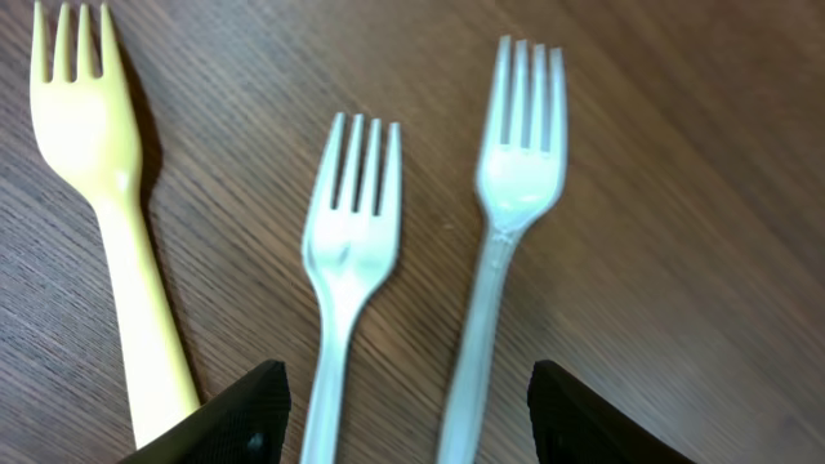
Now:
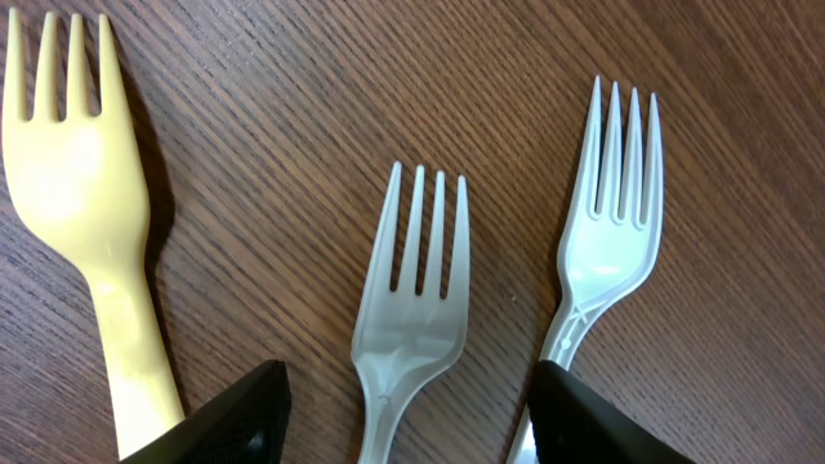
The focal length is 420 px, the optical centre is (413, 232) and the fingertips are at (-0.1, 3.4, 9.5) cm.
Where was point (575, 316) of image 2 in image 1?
[500, 238]
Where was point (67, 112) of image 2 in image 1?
[77, 75]
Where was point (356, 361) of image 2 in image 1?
[310, 274]
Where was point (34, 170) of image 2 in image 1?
[54, 119]
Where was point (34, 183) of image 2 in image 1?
[54, 129]
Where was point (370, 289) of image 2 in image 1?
[315, 210]
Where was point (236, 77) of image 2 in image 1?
[208, 50]
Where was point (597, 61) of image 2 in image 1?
[503, 25]
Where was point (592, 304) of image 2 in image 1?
[512, 226]
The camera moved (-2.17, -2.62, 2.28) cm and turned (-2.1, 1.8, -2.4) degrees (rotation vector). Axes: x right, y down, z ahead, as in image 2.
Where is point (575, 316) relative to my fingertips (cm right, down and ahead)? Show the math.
Same point in image 1: (500, 238)
Lens distortion: small
Corrected for the turn = (500, 238) rotated by (2.1, -1.8, 2.4) degrees = (486, 226)
Disparity in y = 226 - 316 = -90 px
Pixels from centre = 226 - 232 = -6 px
Depth = (focal length * move down - pixels from centre * move ahead) / disparity = (420 * (-2.62) - (-6) * 2.28) / (-90) = (-1100.4 - (-13.68)) / (-90) = -1086.72 / (-90) = 12.1 cm
Right of the camera = (x - centre x) * depth / focal length = (575 - 413) * 12.1 / 420 = 4.7 cm
Down from the camera = (y - centre y) * depth / focal length = (316 - 232) * 12.1 / 420 = 2.4 cm
From the fingertips = (right, down, depth) - fingertips = (4.7, 2.4, 12.1) - (-0.1, 3.4, 9.5) = (4.8, -1.0, 2.6) cm
Between the fingers? no
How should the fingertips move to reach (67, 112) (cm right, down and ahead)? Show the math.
Same point in image 1: (77, 75)
Lens distortion: small
Corrected for the turn = (77, 75) rotated by (2.1, -1.8, 2.4) degrees = (57, 38)
Disparity in y = 38 - 112 = -74 px
Pixels from centre = 38 - 232 = -194 px
Depth = (focal length * move down - pixels from centre * move ahead) / disparity = (420 * (-2.62) - (-194) * 2.28) / (-74) = (-1100.4 - (-442.32)) / (-74) = -658.08 / (-74) = 8.9 cm
Right of the camera = (x - centre x) * depth / focal length = (67 - 413) * 8.9 / 420 = -7.3 cm
Down from the camera = (y - centre y) * depth / focal length = (112 - 232) * 8.9 / 420 = -2.5 cm
From the fingertips = (right, down, depth) - fingertips = (-7.3, -2.5, 8.9) - (-0.1, 3.4, 9.5) = (-7.2, -5.9, -0.6) cm
Between the fingers? no
